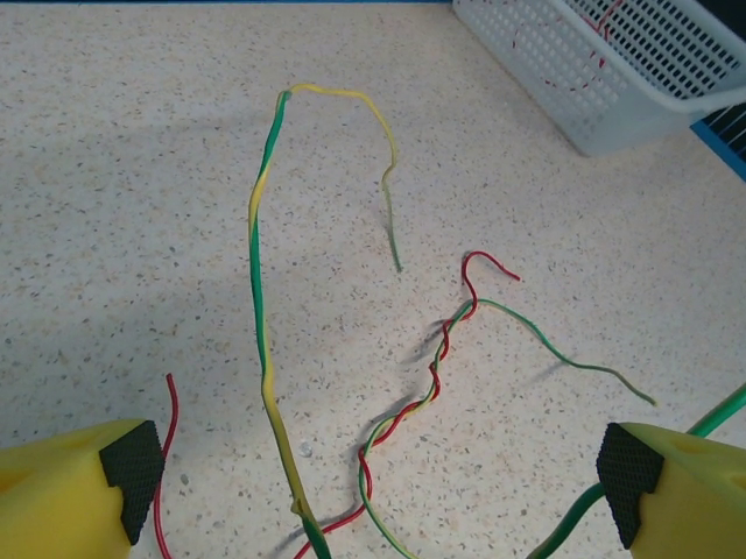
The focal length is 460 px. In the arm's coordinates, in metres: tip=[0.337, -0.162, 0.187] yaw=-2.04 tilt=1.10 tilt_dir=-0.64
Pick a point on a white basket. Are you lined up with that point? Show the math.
White basket: at (623, 72)
Spot straight below the gripper: (276, 527)
Offset right in the picture ≈ 0.241 m
Offset up in the picture ≈ 0.349 m
Picture right, in the arm's axes = (cos(yaw), sin(yaw)) = (cos(-2.04), sin(-2.04)) = (-0.452, -0.892)
Picture up, in the arm's axes = (-sin(yaw), cos(yaw)) = (0.892, -0.452)
Move = offset right × picture right + offset up × picture up = 0.241 × (-0.452, -0.892) + 0.349 × (0.892, -0.452) = (0.202, -0.373) m
Target = tip + move = (0.337, -0.162) + (0.202, -0.373) = (0.539, -0.535) m
Length of the move = √(0.202² + (-0.373)²) = 0.424 m
Lined up (within 0.02 m)? 0.424 ≥ 0.02, so no
